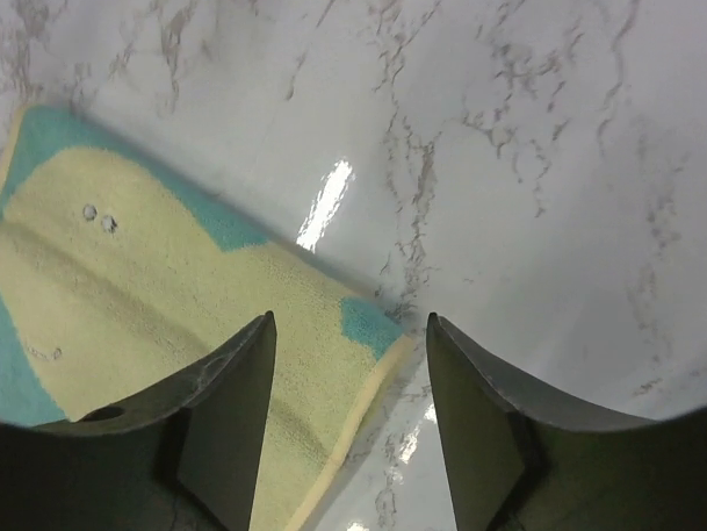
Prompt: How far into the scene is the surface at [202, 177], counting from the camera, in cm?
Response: approximately 23.9 centimeters

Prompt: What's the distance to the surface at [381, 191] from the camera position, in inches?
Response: approximately 8.3 inches

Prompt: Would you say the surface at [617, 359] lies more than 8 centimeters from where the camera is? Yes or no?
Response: yes

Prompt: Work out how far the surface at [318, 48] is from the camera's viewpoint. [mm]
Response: approximately 210 millimeters

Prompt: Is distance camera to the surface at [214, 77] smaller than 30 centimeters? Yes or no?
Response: yes

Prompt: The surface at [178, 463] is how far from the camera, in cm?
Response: approximately 7.0 centimeters

